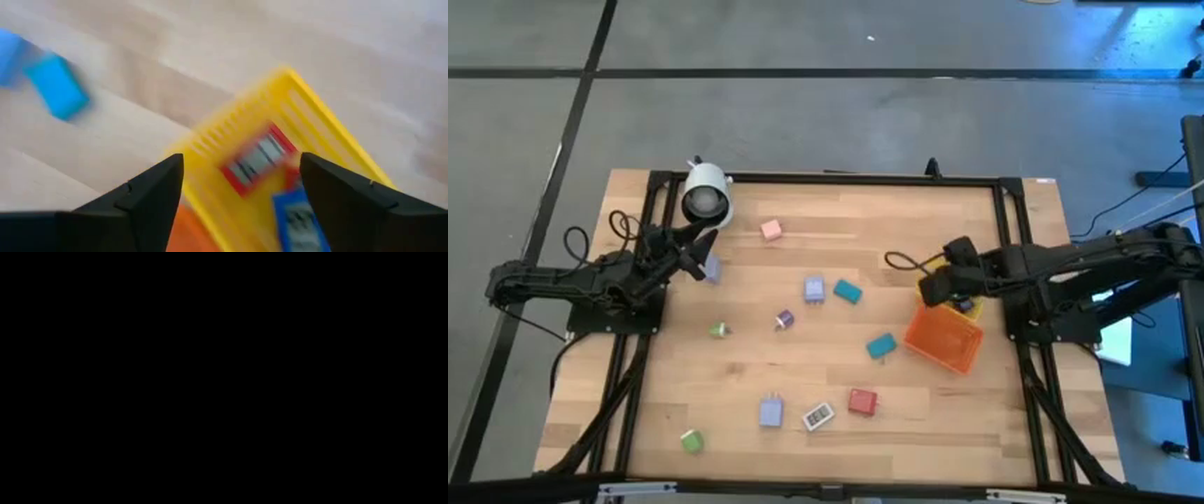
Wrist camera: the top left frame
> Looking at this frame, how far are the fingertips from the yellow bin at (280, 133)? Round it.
10 cm
